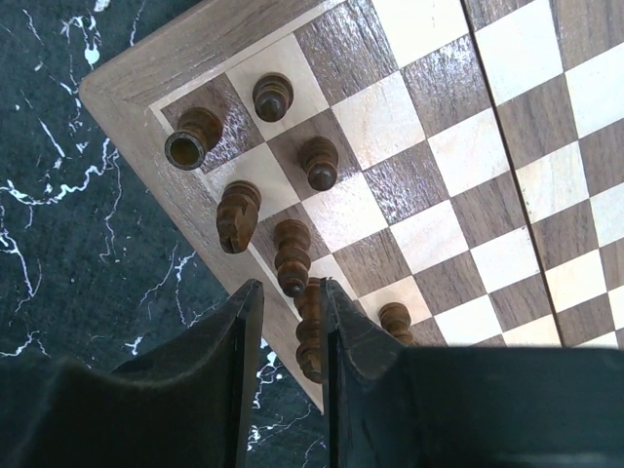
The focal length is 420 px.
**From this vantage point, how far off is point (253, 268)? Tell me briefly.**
Somewhere near 203 mm.

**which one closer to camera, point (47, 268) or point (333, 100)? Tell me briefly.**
Closer: point (333, 100)

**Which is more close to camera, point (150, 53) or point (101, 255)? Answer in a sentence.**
The nearer one is point (150, 53).

